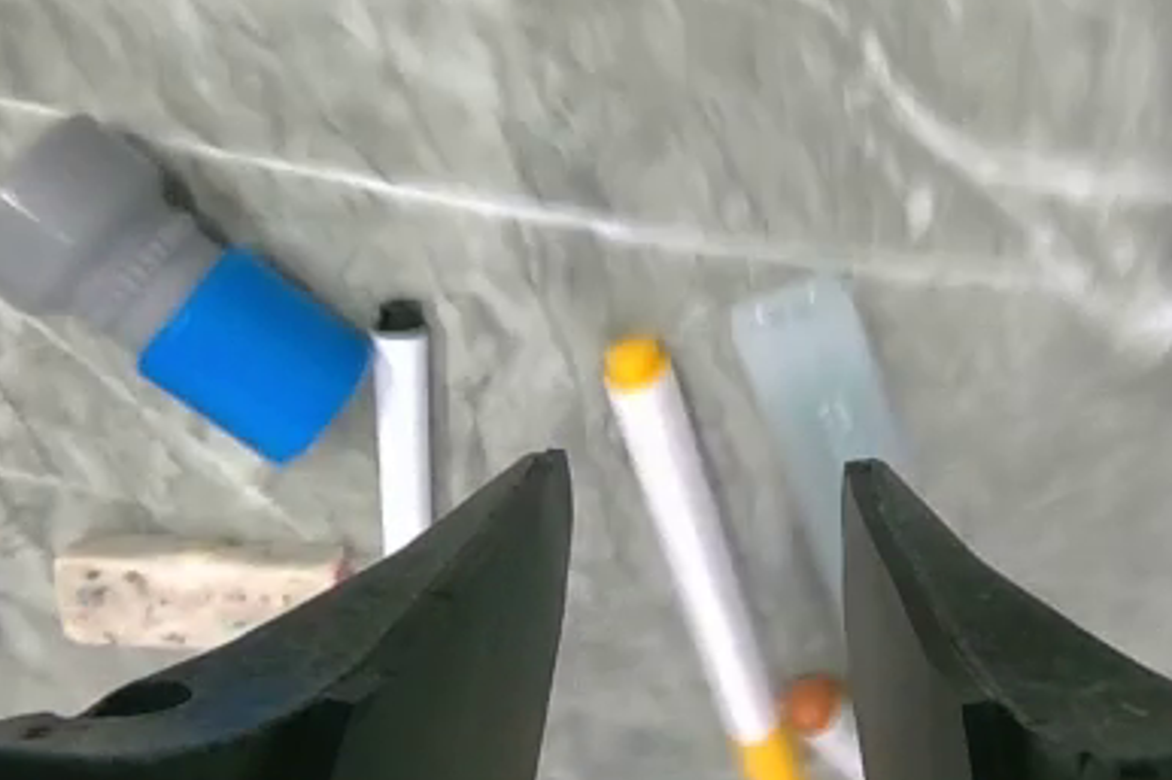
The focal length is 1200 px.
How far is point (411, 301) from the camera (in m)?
0.224
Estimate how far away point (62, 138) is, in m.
0.190
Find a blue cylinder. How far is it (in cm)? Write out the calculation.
Pixel: (250, 353)
Endpoints: (184, 304), (336, 415)
Size in pixels = √((336 − 184)² + (415 − 304)²) = 188 px
True size ≈ 3.1 cm
Distance = focal length × true size / size in pixels = 1200 × 3.1 / 188 = 19.8 cm
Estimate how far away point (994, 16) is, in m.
0.209
